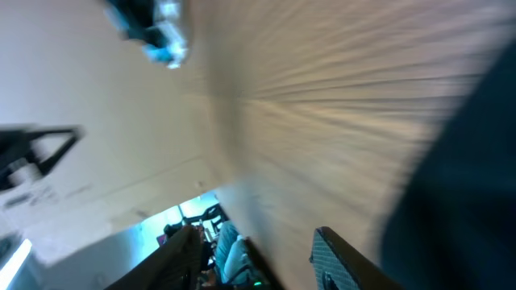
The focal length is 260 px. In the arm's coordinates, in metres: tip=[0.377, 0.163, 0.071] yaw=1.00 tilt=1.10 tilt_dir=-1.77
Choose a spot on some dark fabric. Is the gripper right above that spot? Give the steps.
Dark fabric: pixel (448, 245)
Where the gripper would land: (419, 154)
Gap right in the picture: about 0.034 m
Gap up in the picture: about -0.034 m
Picture right, in the arm's axes = (cos(yaw), sin(yaw)) = (cos(1.00), sin(1.00)) = (0.540, 0.841)
Picture up, in the arm's axes = (-sin(yaw), cos(yaw)) = (-0.841, 0.540)
Move = gap right * picture right + gap up * picture up = 0.034 * (0.540, 0.841) + (-0.034) * (-0.841, 0.540) = (0.047, 0.010) m
New position = tip + move = (0.377, 0.163) + (0.047, 0.010) = (0.424, 0.173) m
Distance to move = sqrt(0.047^2 + 0.010^2) = 0.048 m
Lined up (within 0.02 m)? 0.048 >= 0.02, so no
